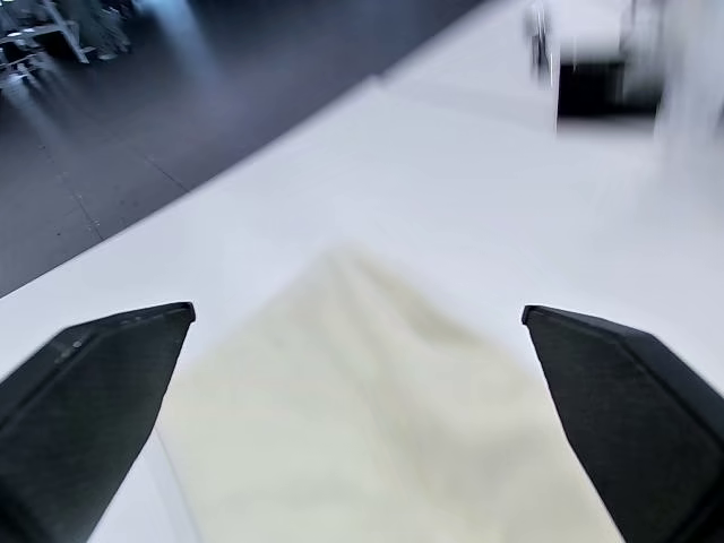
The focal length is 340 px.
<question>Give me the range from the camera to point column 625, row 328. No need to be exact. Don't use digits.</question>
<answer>Three inches</answer>
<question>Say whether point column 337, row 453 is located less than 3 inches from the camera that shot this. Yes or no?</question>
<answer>No</answer>
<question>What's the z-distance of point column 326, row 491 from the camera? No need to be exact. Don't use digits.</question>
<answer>Six inches</answer>
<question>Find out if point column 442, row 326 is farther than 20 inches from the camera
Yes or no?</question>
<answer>No</answer>
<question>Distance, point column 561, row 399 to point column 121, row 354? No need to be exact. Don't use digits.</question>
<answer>Four inches</answer>
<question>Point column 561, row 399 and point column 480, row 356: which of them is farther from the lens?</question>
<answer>Point column 480, row 356</answer>
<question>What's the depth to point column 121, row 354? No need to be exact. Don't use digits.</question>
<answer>Three inches</answer>
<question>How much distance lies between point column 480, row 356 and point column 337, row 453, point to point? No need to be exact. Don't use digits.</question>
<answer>Four inches</answer>
